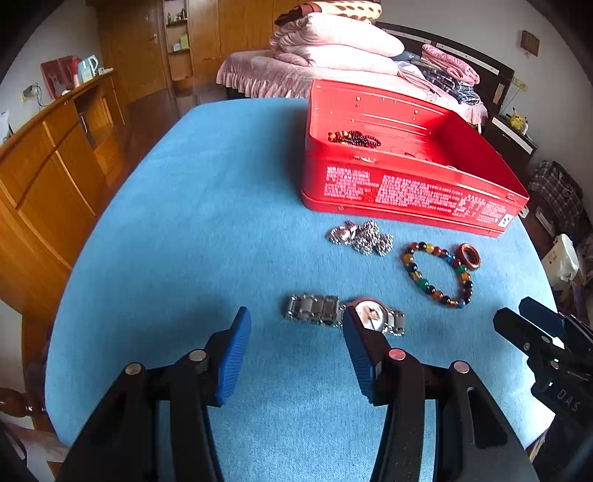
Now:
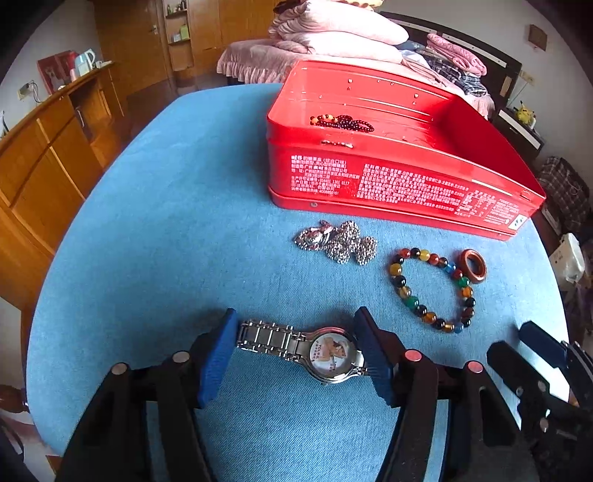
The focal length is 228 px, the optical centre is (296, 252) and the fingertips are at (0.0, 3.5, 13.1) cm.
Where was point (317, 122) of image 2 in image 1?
[334, 137]
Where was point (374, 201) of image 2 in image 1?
[389, 205]
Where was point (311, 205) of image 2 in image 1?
[338, 208]
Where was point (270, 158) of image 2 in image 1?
[305, 168]
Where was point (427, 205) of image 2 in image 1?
[430, 207]
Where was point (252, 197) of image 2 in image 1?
[286, 200]
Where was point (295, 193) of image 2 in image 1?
[327, 198]
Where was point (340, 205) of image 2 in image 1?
[361, 208]
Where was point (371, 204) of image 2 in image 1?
[386, 207]
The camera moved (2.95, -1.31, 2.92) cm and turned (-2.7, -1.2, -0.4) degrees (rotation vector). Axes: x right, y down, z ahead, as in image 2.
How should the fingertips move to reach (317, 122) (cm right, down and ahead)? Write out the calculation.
Same point in image 1: (334, 137)
Lens distortion: too large to triangulate
Depth ≈ 20.3 cm
Right of the camera ≈ 2.1 cm
Down from the camera ≈ -13.2 cm
From the fingertips = (right, down, depth) − fingertips = (2.1, -13.2, 20.3) − (0.0, 3.5, 13.1) = (2.1, -16.7, 7.2) cm
Would the fingertips close on that exact spot? no
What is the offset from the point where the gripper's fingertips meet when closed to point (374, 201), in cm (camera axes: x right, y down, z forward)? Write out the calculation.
Same point in image 1: (389, 205)
Lens distortion: too large to triangulate
Depth ≈ 14.7 cm
Right of the camera ≈ 5.4 cm
Down from the camera ≈ -3.5 cm
From the fingertips = (right, down, depth) − fingertips = (5.4, -3.5, 14.7) − (0.0, 3.5, 13.1) = (5.4, -7.0, 1.6) cm
Would the fingertips close on that exact spot? no
